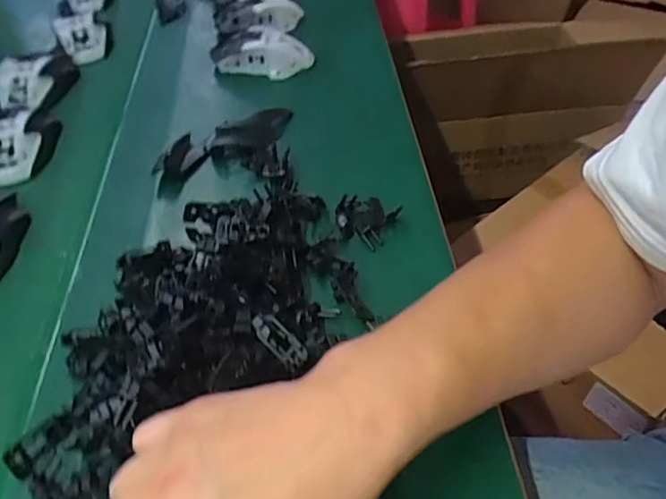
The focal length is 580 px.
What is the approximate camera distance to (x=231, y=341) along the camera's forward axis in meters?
0.375

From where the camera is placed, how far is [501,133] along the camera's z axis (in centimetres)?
106.2

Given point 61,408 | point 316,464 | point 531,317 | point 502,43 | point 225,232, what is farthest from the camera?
point 502,43

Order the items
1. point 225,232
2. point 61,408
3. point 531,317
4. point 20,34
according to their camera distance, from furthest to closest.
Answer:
point 20,34 > point 225,232 > point 61,408 > point 531,317

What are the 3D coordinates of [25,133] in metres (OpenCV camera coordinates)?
(-0.285, -0.108, 0.534)

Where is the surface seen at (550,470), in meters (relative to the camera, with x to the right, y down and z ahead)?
(0.149, 0.152, 0.395)

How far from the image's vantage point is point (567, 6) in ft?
5.399

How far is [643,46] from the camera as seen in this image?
88.9cm

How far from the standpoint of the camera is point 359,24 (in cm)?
92.0

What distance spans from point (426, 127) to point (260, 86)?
17.23 inches

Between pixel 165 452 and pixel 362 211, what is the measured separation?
0.890ft

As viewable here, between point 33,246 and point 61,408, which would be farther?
point 33,246

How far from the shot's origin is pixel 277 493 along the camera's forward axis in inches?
9.44

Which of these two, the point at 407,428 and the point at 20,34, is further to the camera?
the point at 20,34

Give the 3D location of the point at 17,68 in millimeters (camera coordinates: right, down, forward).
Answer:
(-336, -193, 612)

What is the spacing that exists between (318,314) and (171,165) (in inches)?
8.17

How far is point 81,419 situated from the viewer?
0.352m

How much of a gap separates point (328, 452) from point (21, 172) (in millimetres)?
430

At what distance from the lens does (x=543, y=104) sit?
1.000 metres

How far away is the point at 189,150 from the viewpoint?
540 mm

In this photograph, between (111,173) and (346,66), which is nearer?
(111,173)

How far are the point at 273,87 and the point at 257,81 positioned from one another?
0.020 metres
